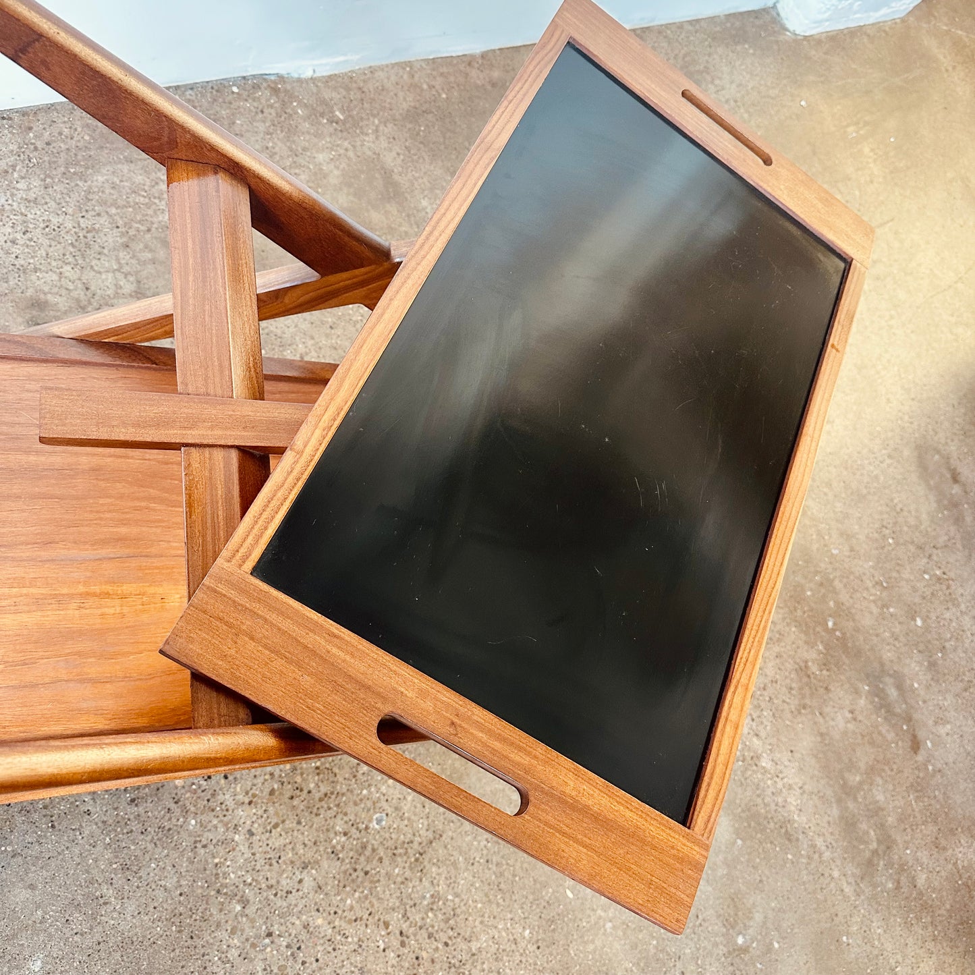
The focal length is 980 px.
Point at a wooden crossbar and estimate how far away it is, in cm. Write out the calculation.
Position in the image: (164, 420)
Edges: (40, 416), (299, 424)
Size in the image = sqrt((299 - 40)^2 + (424 - 416)^2) = 259 px
Actual size: about 20.4 cm
Distance from the camera = focal length * actual size / size in the image = 980 * 20.4 / 259 = 77.2 cm
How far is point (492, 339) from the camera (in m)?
0.820
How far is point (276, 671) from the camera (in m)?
0.700
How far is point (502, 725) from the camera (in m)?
0.743
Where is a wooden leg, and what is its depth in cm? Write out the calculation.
Position in the image: (214, 370)
Edges: (210, 168), (217, 725)
Size in the image = sqrt((217 - 210)^2 + (725 - 168)^2) = 557 px
Actual size: about 48.5 cm
Distance from the camera = focal length * actual size / size in the image = 980 * 48.5 / 557 = 85.3 cm
